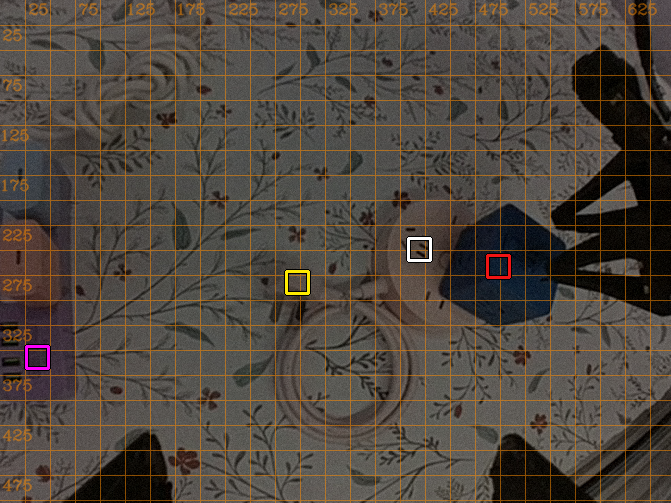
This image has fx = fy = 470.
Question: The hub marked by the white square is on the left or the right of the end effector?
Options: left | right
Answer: right

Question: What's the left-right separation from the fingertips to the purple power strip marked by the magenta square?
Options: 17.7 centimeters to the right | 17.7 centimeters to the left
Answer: 17.7 centimeters to the left

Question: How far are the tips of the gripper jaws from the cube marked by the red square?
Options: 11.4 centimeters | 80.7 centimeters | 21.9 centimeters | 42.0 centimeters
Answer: 21.9 centimeters

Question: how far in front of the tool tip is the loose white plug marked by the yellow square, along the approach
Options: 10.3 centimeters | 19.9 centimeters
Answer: 19.9 centimeters

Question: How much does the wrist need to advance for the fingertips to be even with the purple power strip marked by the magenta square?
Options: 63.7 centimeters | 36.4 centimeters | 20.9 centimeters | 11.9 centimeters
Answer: 11.9 centimeters

